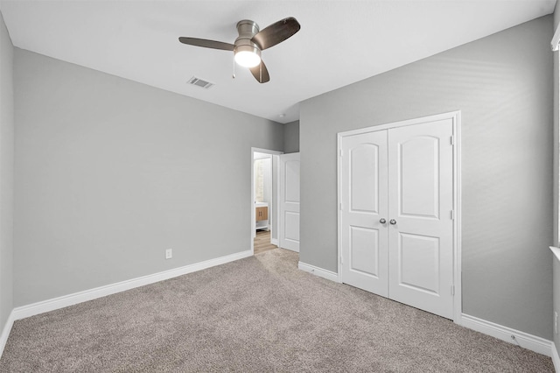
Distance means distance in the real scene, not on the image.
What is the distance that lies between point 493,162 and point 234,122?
11.6 feet

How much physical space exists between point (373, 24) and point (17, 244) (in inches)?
153

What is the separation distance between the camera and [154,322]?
232 centimetres

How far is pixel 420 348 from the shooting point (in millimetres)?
1952

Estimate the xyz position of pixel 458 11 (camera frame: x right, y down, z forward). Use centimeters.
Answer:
(138, -136, 187)

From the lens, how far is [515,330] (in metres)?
2.02

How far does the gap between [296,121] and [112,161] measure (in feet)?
10.7

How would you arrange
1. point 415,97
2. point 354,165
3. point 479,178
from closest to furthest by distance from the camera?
point 479,178, point 415,97, point 354,165

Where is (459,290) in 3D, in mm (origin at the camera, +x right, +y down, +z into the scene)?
(1720, 992, 2297)

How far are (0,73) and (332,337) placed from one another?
3.44 metres

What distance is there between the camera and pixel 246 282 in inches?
129

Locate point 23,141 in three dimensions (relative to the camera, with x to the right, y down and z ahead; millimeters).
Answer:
(-2560, -449, 2393)

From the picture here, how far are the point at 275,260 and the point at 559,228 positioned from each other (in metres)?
3.41

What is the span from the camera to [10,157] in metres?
2.24

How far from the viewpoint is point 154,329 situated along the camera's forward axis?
221cm

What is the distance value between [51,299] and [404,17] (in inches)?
169

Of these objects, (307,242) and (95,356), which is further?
(307,242)

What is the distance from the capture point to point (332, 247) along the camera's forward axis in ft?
11.1

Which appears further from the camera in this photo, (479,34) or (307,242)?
(307,242)

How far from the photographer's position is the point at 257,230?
23.1ft

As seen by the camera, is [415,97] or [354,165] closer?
[415,97]

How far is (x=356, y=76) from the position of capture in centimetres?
295

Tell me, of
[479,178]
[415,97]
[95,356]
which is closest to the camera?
[95,356]
